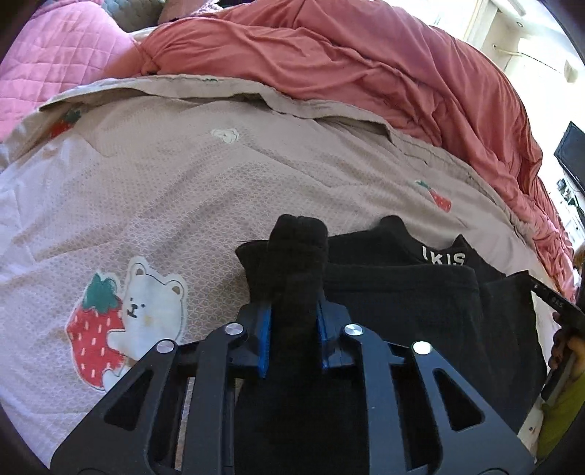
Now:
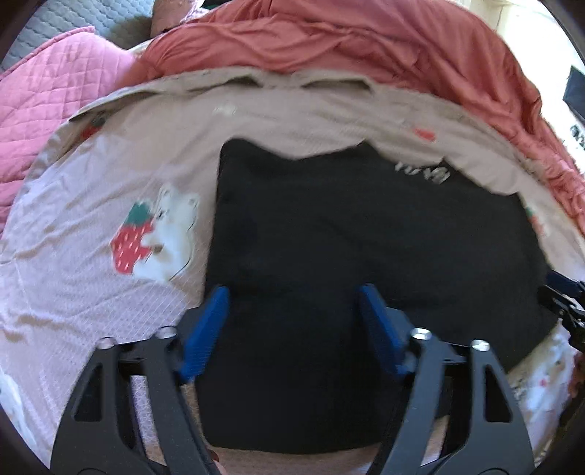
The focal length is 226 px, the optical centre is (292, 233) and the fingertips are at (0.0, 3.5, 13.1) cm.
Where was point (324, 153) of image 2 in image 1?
[354, 233]
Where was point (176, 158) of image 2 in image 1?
[156, 205]
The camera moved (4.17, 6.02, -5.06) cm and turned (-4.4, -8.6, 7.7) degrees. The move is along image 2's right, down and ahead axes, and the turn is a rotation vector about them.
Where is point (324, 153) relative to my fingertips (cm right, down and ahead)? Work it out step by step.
In image 1: (354, 233)
Lens distortion: small
Without the rotation = (354, 233) rotated by (4.4, 8.6, -7.7) degrees = (391, 204)
Disparity in x = 391 - 324 = 67 px
Pixels from centre = 391 - 292 = 99 px
Depth = (focal length × move right - pixels from centre × move ahead) / disparity = (226 × 4.17 - 99 × (-5.06)) / 67 = (942.42 - (-500.94)) / 67 = 1443.36 / 67 = 21.5 cm
Right of the camera ≈ 3.2 cm
Down from the camera ≈ -8.0 cm
Offset = (right, down, depth) - fingertips = (3.2, -8.0, 21.5) - (0.0, 3.5, 13.1) = (3.2, -11.5, 8.4) cm
Would closing now pinch that exact spot? no
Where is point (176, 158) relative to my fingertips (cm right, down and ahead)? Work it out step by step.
In image 1: (156, 205)
Lens distortion: too large to triangulate
Depth ≈ 20.9 cm
Right of the camera ≈ -12.4 cm
Down from the camera ≈ -8.0 cm
Offset = (right, down, depth) - fingertips = (-12.4, -8.0, 20.9) - (0.0, 3.5, 13.1) = (-12.4, -11.5, 7.8) cm
Would closing now pinch that exact spot? no
